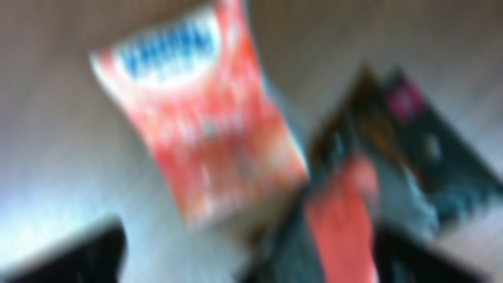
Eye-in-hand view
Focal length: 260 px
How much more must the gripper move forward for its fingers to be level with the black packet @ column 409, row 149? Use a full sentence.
The along-axis distance from the fingertips to the black packet @ column 409, row 149 works out to 3.5 centimeters.
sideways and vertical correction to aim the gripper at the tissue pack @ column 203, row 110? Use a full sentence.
The alignment correction needed for the tissue pack @ column 203, row 110 in the gripper's frame is 1.6 centimeters to the left and 4.4 centimeters up.
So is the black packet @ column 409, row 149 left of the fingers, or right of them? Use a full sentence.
Aligning the TCP with the black packet @ column 409, row 149 requires a shift to the right.
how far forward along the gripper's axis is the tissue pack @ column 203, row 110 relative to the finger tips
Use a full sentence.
Measured along the approach axis, the fingertips are short of the tissue pack @ column 203, row 110 by 1.2 centimeters.
